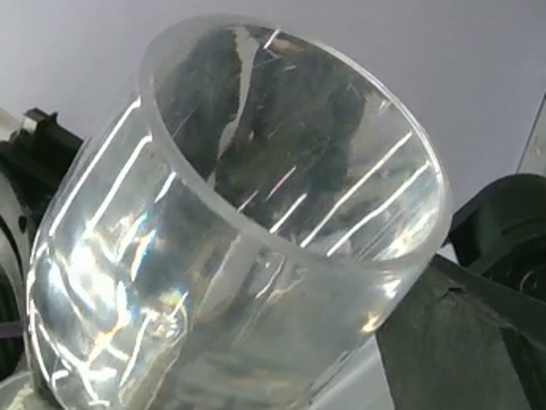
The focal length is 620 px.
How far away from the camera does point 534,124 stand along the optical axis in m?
0.693

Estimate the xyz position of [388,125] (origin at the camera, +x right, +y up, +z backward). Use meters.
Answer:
(0.023, 0.016, -0.125)

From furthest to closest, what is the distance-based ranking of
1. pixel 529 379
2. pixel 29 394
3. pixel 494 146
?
pixel 494 146
pixel 29 394
pixel 529 379

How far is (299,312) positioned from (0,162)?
0.735 feet

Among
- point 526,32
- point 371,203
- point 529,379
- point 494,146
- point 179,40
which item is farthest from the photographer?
point 494,146

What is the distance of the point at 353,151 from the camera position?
0.433ft

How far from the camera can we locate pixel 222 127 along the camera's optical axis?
0.134m

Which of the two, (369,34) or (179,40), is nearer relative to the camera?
(179,40)

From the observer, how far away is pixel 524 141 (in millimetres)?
712

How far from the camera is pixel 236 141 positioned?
13.8 centimetres

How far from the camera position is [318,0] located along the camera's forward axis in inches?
24.48

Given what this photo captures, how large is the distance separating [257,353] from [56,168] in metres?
0.212

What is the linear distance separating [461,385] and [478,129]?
2.103ft

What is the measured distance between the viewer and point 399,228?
0.119 meters

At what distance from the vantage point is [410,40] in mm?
644

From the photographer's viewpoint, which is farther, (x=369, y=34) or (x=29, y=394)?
(x=369, y=34)

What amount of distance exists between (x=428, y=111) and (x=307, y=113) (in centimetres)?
59.1

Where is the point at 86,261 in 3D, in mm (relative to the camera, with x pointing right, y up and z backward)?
(-32, -10, -104)

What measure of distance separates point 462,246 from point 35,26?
0.507 meters

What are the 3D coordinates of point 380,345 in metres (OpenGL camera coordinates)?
(0.024, -0.031, -0.146)

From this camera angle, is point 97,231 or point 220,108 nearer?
point 97,231

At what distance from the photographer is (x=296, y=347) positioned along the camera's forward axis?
10.1 centimetres

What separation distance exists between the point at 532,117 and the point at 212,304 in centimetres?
67.1
